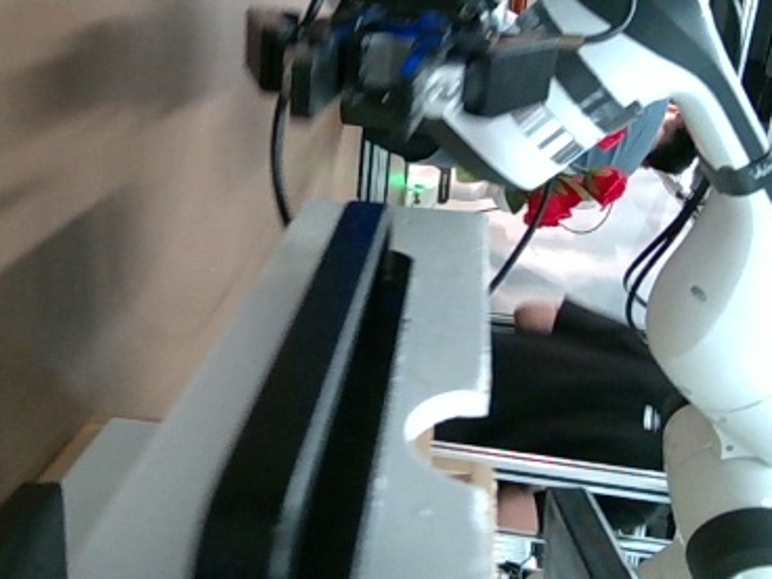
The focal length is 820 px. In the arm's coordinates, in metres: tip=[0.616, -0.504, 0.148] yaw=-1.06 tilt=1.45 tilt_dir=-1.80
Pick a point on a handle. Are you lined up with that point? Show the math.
Handle: at (313, 458)
Where the gripper would land, going straight down: (180, 482)
Gap right in the image ≈ 0.004 m
Gap up in the image ≈ 0.011 m
Image right, in the arm's axes = (cos(yaw), sin(yaw)) = (cos(-1.06), sin(-1.06)) = (0.489, -0.872)
Image up, in the arm's axes = (-sin(yaw), cos(yaw)) = (0.872, 0.489)
Move = gap right × image right + gap up × image up = 0.004 × (0.489, -0.872) + 0.011 × (0.872, 0.489) = (0.012, 0.002) m
New position = tip + move = (0.616, -0.504) + (0.012, 0.002) = (0.628, -0.502) m
Length of the move = √(0.012² + 0.002²) = 0.012 m
Lined up (within 0.02 m)? 0.012 < 0.02, so yes
